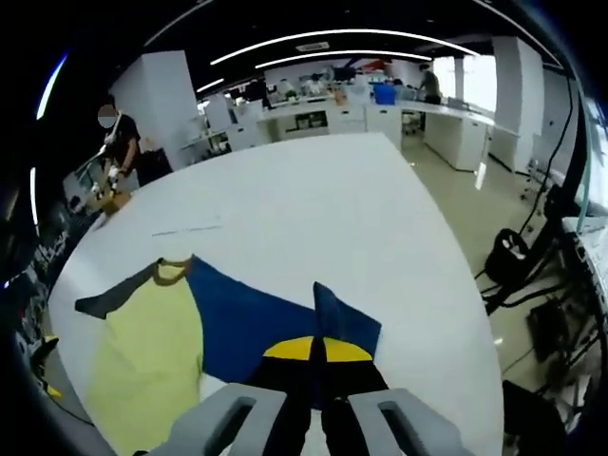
Comparing the spot at pixel 228,184 and the spot at pixel 386,316, the more distant object is the spot at pixel 228,184.
The z-distance from the camera to the spot at pixel 446,217 is 145 cm.
Along the camera's viewing axis, the spot at pixel 276,102 is 424 cm out.
